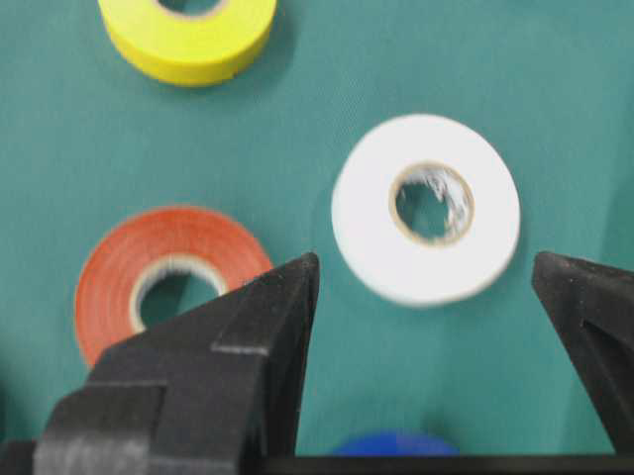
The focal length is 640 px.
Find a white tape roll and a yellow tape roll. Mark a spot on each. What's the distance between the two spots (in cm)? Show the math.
White tape roll: at (430, 150), depth ≈ 26.8 cm
Yellow tape roll: at (183, 49), depth ≈ 26.3 cm
Difference in the image plane ≈ 11.0 cm
Depth difference = 26.8 - 26.3 = 0.5 cm
Straight-line distance = √(difference in the image plane² + depth difference²) = √(11.0² + 0.5²) = 11.0 cm
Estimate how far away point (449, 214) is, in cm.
28.2
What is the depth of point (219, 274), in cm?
24.4
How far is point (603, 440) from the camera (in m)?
0.27
